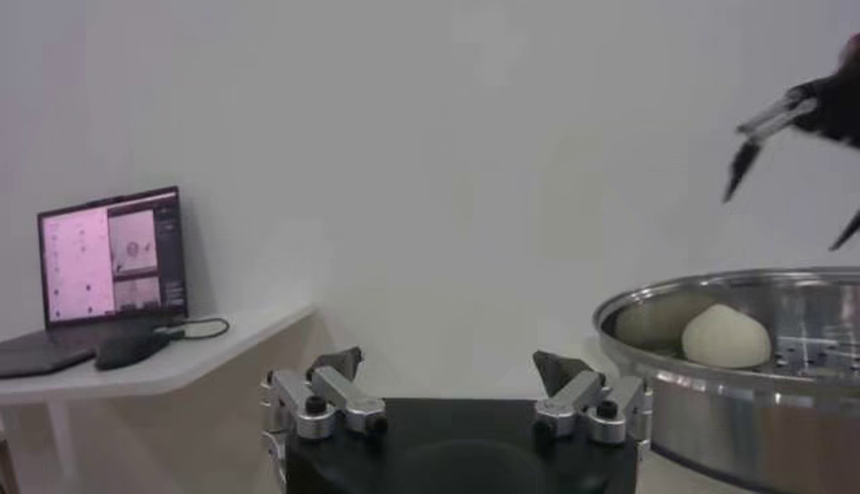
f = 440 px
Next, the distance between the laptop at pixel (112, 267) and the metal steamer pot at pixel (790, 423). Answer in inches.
41.4

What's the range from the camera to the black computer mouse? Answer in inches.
22.7

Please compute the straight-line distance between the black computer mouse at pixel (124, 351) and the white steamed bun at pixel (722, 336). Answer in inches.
27.7

